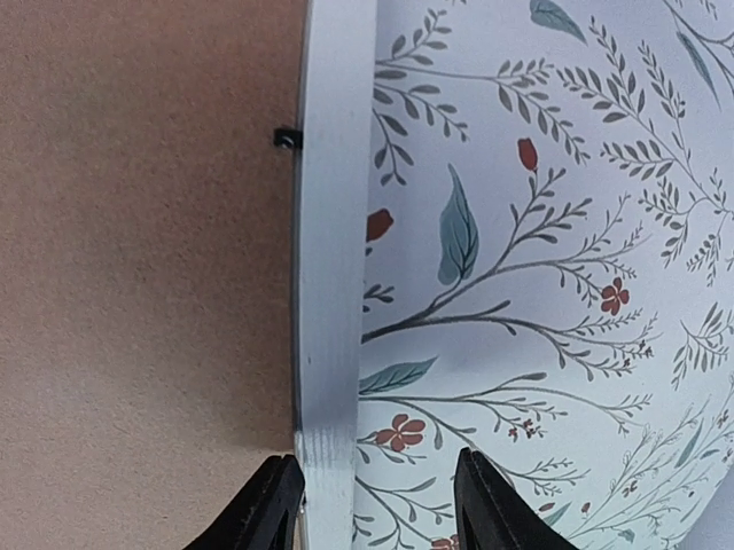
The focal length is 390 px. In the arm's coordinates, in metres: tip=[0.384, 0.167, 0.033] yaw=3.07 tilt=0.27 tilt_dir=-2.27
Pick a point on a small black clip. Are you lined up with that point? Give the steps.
Small black clip: at (287, 138)
Where the gripper would land: (363, 433)
Gap right in the picture ≈ -0.016 m
Gap up in the picture ≈ 0.084 m
Picture right, in the arm's axes = (cos(yaw), sin(yaw)) = (cos(3.07), sin(3.07)) = (-0.997, 0.072)
Picture up, in the arm's axes = (-sin(yaw), cos(yaw)) = (-0.072, -0.997)
Move = gap right × picture right + gap up × picture up = -0.016 × (-0.997, 0.072) + 0.084 × (-0.072, -0.997) = (0.010, -0.085) m
Goal = tip + move = (0.384, 0.167) + (0.010, -0.085) = (0.394, 0.082) m
Distance to move = √(0.010² + (-0.085)²) = 0.086 m
Lined up (within 0.02 m)? 0.086 ≥ 0.02, so no
